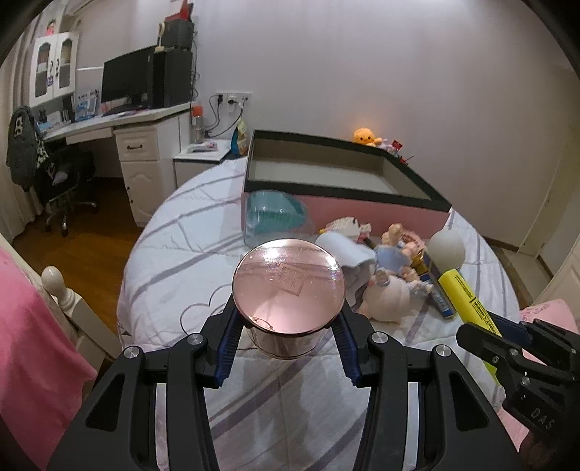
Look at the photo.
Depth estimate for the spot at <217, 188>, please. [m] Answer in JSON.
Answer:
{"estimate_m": 0.302}
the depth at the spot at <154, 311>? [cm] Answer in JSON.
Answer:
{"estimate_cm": 14.6}
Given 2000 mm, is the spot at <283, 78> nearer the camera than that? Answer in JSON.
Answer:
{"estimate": true}
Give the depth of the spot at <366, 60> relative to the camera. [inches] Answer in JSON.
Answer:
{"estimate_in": 39.8}
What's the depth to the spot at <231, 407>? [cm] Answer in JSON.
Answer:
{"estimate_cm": 10.3}
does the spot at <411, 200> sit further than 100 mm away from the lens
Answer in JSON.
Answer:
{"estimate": true}
